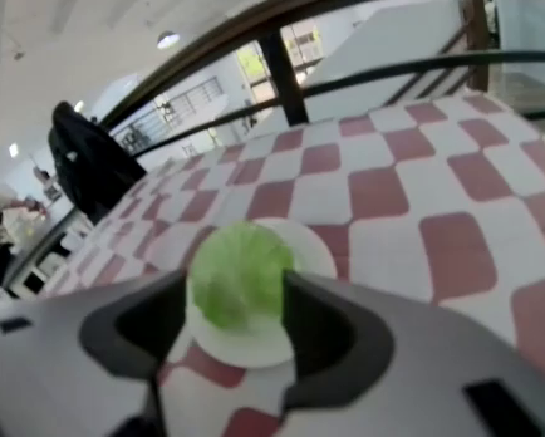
* **depth of the spot at pixel (x=229, y=342):** 0.152 m
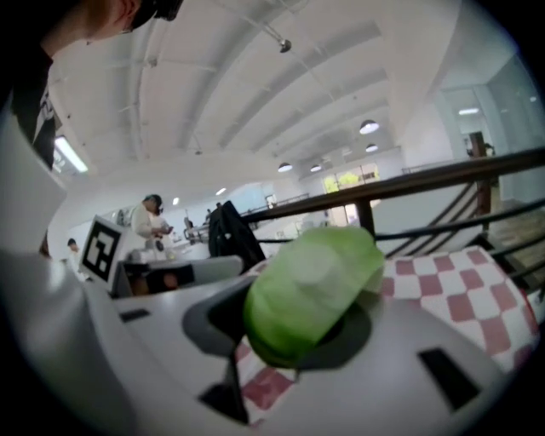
* **depth of the spot at pixel (x=370, y=199):** 0.431 m
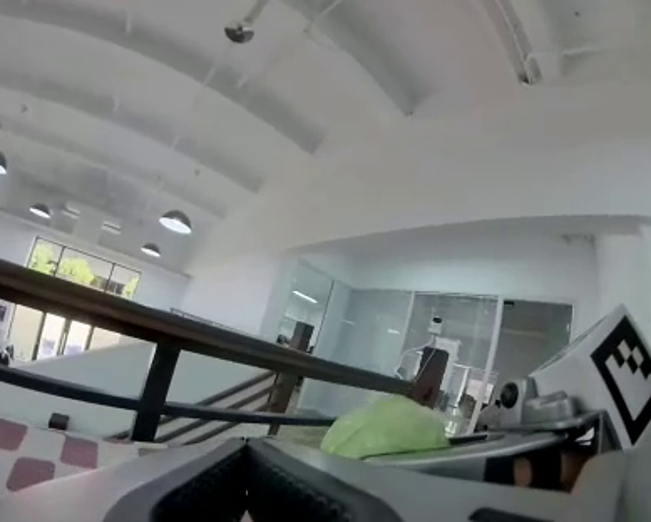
* **depth of the spot at pixel (x=66, y=206):** 3.784 m
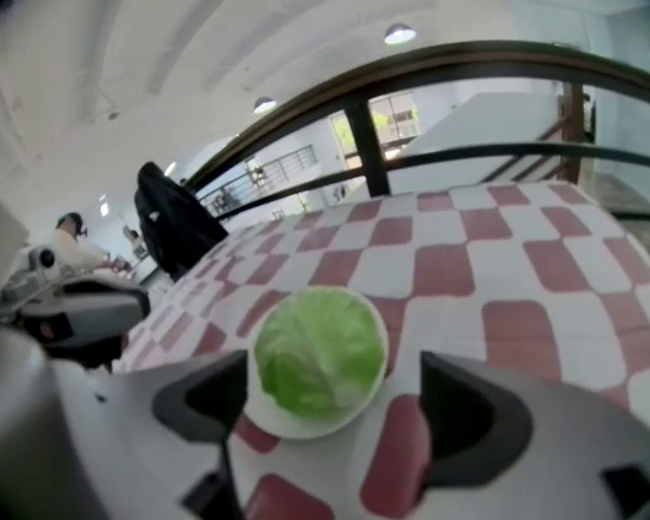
* **depth of the spot at pixel (x=382, y=383):** 0.119 m
